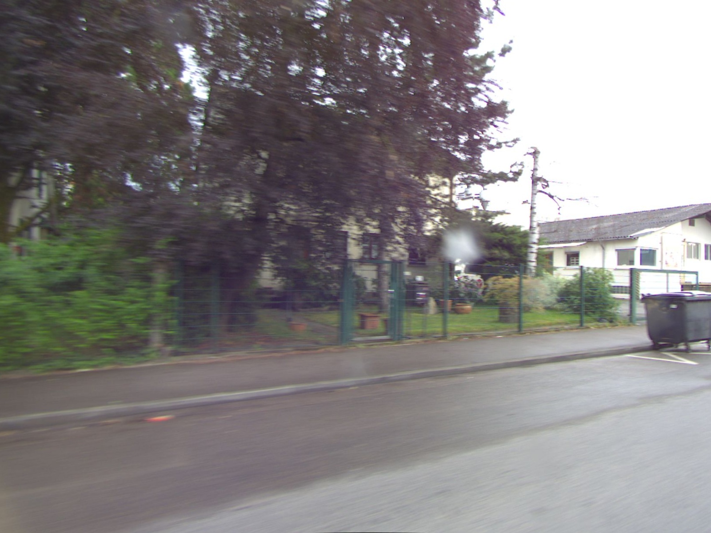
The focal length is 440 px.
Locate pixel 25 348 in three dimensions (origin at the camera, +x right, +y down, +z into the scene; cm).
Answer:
(-483, 116, 659)

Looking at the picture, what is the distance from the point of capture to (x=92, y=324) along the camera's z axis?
22.7ft

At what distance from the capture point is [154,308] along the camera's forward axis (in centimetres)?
717

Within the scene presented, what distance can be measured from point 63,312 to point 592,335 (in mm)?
10832

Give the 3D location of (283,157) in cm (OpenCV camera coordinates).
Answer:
(-120, -174, 736)

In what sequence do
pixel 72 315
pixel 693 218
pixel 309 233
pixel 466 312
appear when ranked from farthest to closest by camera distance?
1. pixel 693 218
2. pixel 466 312
3. pixel 309 233
4. pixel 72 315

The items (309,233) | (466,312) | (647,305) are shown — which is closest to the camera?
(309,233)

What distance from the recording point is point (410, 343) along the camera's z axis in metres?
8.92

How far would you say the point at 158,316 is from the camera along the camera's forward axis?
720 cm

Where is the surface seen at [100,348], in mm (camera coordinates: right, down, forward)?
(-4013, 1233, 7042)

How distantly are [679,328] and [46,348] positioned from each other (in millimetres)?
12048

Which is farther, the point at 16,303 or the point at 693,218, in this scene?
the point at 693,218

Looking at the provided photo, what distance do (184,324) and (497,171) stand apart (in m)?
10.8

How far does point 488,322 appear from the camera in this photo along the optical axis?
37.9 ft

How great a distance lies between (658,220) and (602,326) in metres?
20.4

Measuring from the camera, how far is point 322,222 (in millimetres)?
8886

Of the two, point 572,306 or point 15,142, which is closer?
point 15,142

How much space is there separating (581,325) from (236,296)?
30.4 ft

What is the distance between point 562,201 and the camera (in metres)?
14.3

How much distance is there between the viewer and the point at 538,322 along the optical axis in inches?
469

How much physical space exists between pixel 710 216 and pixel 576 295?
29.3 m

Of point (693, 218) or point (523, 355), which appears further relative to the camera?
point (693, 218)

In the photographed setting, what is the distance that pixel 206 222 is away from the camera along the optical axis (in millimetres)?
7070
